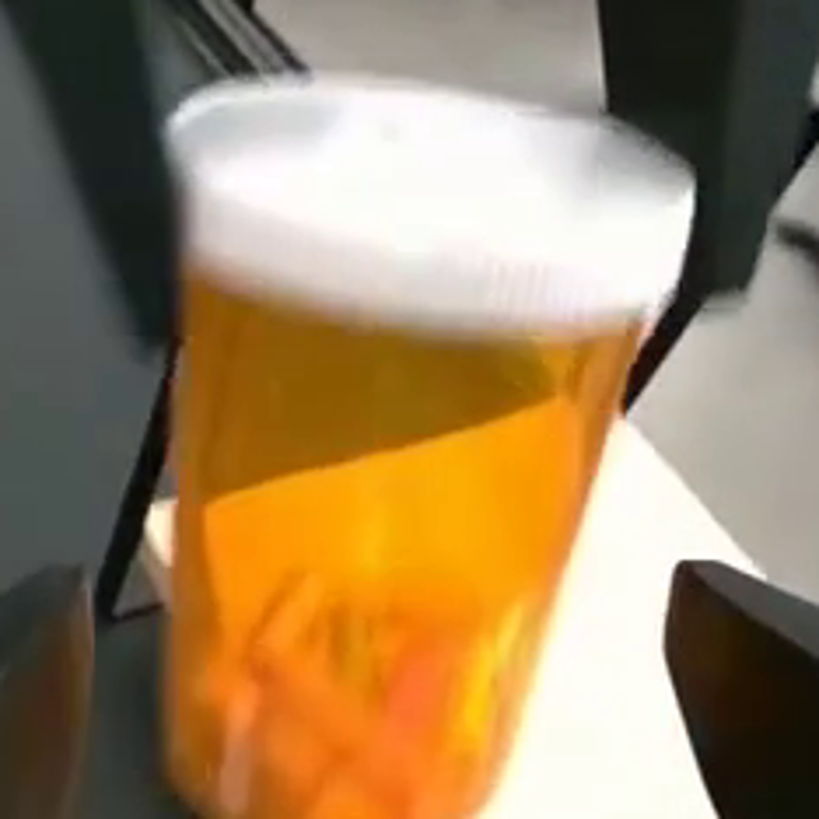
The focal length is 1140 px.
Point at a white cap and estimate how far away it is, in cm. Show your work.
Location: (397, 201)
Endpoints: (184, 177), (684, 239)
Size in pixels = √((684 - 184)² + (239 - 177)²) = 504 px
True size ≈ 3.9 cm
Distance from the camera = focal length × true size / size in pixels = 1140 × 3.9 / 504 = 8.8 cm
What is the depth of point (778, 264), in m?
2.696
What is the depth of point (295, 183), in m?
0.088
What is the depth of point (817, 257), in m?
2.785
